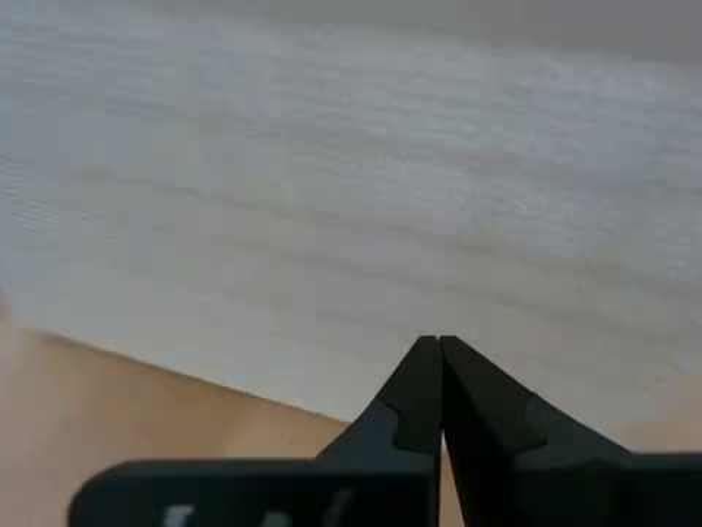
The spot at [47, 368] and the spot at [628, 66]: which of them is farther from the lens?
The spot at [47, 368]
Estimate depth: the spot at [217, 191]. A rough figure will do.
Roughly 145 mm
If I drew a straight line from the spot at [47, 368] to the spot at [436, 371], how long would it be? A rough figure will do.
Roughly 266 mm
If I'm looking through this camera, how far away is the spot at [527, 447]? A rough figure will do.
Roughly 58 mm
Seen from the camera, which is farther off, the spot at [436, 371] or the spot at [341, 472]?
The spot at [436, 371]
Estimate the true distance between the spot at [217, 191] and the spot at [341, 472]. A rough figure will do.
Roughly 123 mm
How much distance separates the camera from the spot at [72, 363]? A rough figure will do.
Roughly 275 mm
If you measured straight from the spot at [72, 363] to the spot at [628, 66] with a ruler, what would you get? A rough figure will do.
Roughly 296 mm
